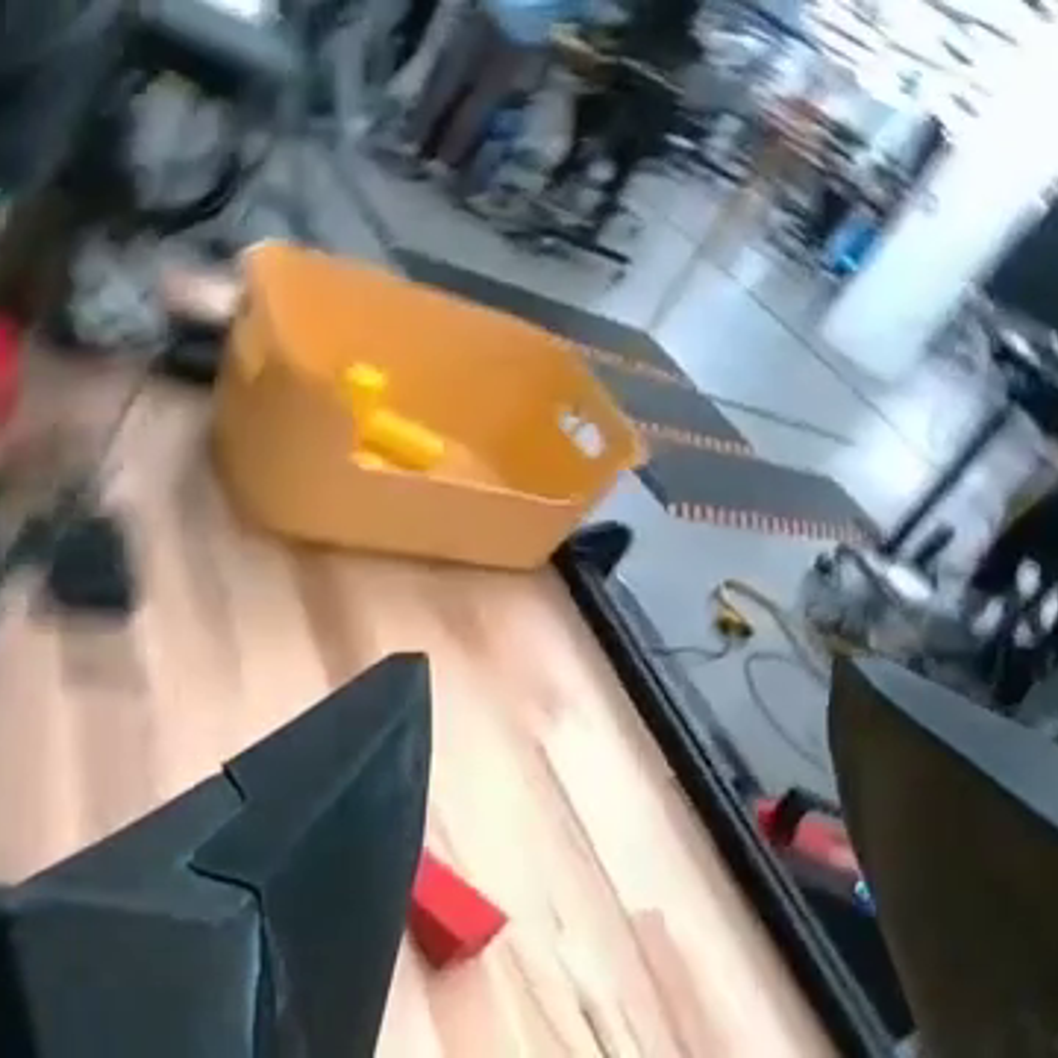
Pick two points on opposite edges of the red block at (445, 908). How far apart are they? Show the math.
Physical size: about 3.3 cm
Endpoints: (415, 939), (469, 885)
Apparent size = sqrt((469 - 415)^2 + (939 - 885)^2) = 76 px
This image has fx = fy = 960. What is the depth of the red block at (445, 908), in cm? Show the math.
Distance = focal length * physical size / apparent size = 960 * 3.3 / 76 = 41.7 cm
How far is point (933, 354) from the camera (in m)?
5.563
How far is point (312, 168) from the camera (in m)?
4.217
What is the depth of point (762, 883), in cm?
55.9
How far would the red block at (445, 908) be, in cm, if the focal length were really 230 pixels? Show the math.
Distance = focal length * physical size / apparent size = 230 * 3.3 / 76 = 10.0 cm
